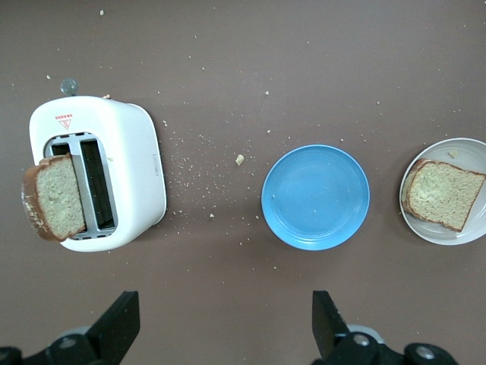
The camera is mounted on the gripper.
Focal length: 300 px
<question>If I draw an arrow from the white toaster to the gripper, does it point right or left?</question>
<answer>Right</answer>
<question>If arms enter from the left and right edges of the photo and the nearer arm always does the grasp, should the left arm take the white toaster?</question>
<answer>Yes</answer>
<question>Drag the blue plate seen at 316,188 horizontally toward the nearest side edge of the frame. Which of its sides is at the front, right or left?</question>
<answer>Right</answer>
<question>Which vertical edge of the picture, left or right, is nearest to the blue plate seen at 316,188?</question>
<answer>Right</answer>
